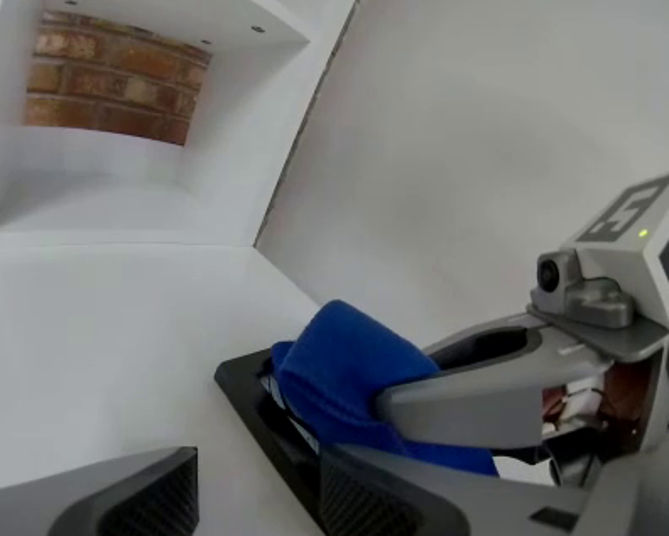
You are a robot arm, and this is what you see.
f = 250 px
What distance separates the surface at 237,332 from the surface at 358,364?
9.5 cm.
Depth-wise, the surface at 215,359 or the surface at 237,332: which comes first?
The surface at 215,359.
In this image, is the surface at 282,313 over 30 cm away from the camera?
No.
